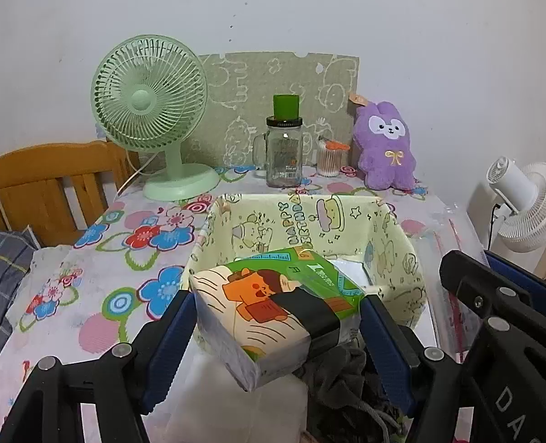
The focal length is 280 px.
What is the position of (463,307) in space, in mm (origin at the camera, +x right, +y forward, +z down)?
(88, 104, 40)

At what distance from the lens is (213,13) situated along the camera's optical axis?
0.50 meters

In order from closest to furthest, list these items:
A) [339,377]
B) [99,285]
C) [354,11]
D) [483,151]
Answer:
[339,377]
[99,285]
[354,11]
[483,151]

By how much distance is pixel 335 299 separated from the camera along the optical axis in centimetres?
11.2

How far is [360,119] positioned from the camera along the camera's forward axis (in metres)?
0.58

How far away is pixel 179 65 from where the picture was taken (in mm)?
376

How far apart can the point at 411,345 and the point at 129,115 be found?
0.48 metres

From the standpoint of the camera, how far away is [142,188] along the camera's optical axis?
0.58 metres

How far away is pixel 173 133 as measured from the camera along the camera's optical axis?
0.45 metres

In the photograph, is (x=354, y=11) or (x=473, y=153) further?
(x=473, y=153)

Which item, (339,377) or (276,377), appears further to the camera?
(339,377)

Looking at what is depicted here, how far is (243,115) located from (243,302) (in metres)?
0.60

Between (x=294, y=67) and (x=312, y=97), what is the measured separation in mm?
83

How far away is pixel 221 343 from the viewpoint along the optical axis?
0.10m

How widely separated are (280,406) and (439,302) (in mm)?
134

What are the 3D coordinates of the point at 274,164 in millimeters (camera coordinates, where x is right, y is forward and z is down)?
(3, 541, -111)

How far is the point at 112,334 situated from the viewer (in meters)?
0.25

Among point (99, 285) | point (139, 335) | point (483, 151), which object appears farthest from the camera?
point (483, 151)

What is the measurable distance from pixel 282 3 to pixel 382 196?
0.49 m

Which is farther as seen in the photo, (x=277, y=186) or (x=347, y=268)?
(x=277, y=186)

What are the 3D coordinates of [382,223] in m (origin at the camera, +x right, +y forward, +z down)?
(0.120, 0.290, 0.002)

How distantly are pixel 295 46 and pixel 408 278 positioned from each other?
1.834 feet

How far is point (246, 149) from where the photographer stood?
2.202 ft
